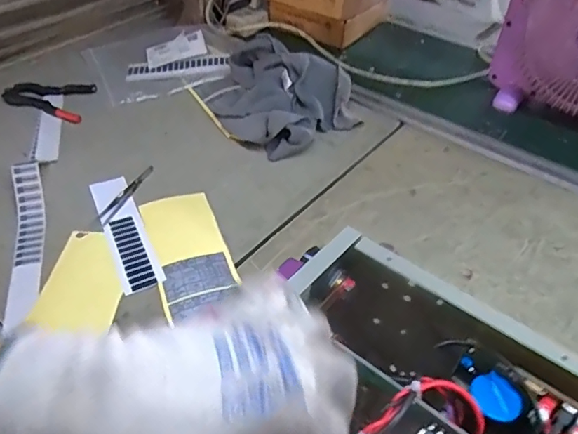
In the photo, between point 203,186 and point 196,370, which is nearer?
point 196,370

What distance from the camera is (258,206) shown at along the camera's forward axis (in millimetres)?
641

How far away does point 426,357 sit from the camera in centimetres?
43.9

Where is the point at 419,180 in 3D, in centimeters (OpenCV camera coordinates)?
(17.8, -4.9, 69.2)

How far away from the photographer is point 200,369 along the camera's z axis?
214mm

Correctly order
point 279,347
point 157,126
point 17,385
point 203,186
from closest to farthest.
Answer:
1. point 17,385
2. point 279,347
3. point 203,186
4. point 157,126

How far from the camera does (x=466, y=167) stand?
0.722 meters

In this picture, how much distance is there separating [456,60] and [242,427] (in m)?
0.949

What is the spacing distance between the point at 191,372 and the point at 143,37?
858mm

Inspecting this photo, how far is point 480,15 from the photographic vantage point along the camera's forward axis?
1.156 meters

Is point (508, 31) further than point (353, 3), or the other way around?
point (353, 3)

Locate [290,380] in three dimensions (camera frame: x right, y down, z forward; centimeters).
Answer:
(0.1, 6.9, 21.4)

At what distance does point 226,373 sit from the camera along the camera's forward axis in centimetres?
21.2

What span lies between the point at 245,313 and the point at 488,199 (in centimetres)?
51.6

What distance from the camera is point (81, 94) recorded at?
0.813m

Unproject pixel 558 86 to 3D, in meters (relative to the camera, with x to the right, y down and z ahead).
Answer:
(0.413, -0.200, 0.776)

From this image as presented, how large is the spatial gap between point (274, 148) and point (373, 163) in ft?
0.468

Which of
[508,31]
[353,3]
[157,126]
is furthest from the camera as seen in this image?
[353,3]

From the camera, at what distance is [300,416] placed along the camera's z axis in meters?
0.211

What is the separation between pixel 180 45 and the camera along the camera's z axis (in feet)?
2.999

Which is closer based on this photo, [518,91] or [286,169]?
[286,169]

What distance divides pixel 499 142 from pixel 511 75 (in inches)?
6.79

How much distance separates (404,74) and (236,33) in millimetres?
339
